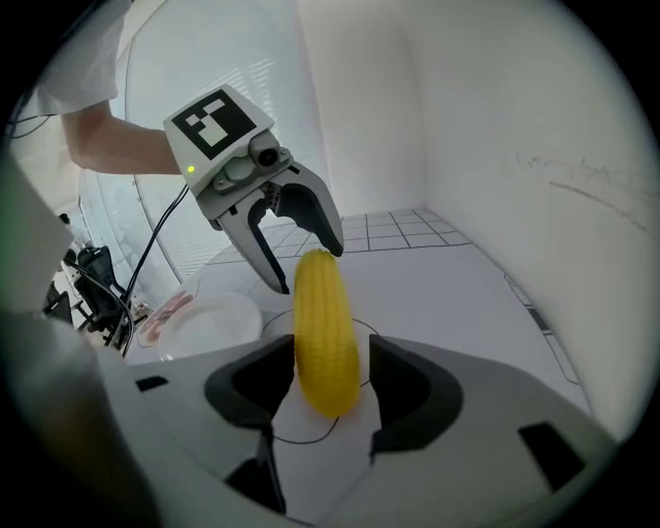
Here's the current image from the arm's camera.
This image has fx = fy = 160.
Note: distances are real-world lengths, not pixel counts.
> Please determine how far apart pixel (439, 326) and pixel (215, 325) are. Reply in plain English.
The distance of pixel (439, 326) from pixel (215, 325) is about 245 millimetres.
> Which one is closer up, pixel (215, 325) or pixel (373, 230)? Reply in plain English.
Pixel (215, 325) and pixel (373, 230) differ in depth, and the closer of them is pixel (215, 325).
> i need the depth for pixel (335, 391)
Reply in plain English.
Pixel (335, 391) appears at a camera distance of 71 millimetres.
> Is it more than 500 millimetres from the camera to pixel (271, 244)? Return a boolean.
false
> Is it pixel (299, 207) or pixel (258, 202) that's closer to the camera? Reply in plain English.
Of pixel (258, 202) and pixel (299, 207), the one nearer the lens is pixel (258, 202).
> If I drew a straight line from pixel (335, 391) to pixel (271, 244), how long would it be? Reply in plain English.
In the real scene, pixel (335, 391) and pixel (271, 244) are separated by 336 millimetres, point to point.
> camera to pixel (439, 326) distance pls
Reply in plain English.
In this image, the depth of pixel (439, 326) is roughly 121 millimetres.
